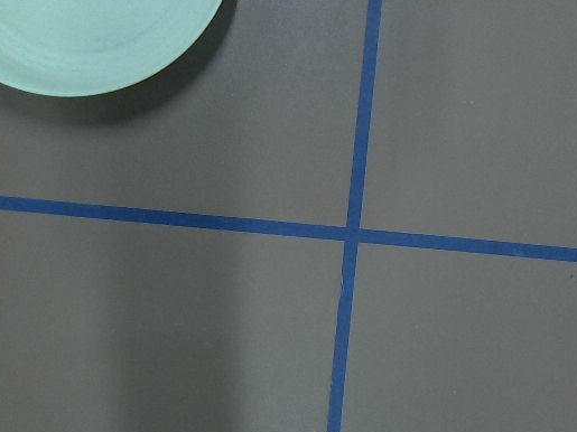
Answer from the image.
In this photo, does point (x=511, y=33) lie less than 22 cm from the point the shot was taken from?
no
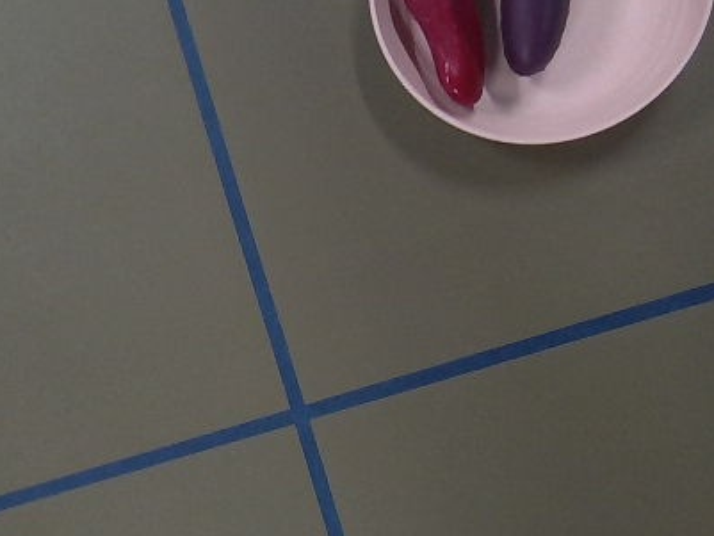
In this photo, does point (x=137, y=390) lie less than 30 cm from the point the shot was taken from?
no
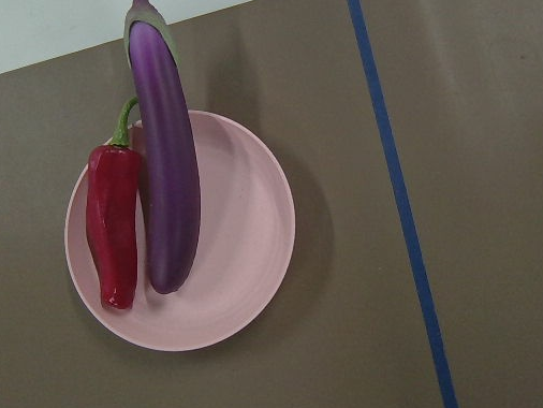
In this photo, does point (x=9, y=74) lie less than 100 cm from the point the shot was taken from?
yes
